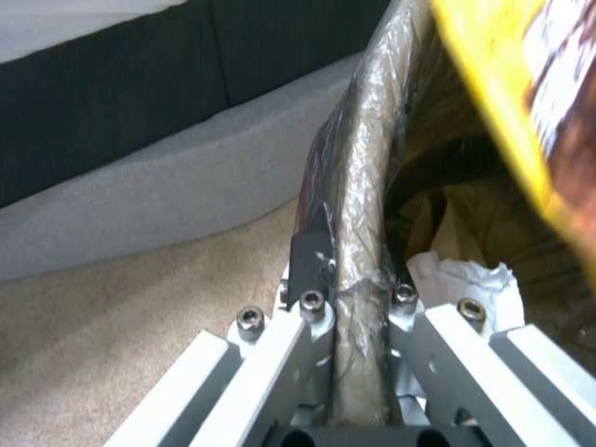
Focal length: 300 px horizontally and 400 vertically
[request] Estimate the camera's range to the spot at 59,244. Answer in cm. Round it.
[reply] 48
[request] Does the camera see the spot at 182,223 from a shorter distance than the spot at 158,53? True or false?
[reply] false
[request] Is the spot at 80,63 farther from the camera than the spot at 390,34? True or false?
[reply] true
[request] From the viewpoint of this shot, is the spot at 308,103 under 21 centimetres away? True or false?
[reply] false
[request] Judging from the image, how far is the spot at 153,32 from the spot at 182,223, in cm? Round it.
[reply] 24
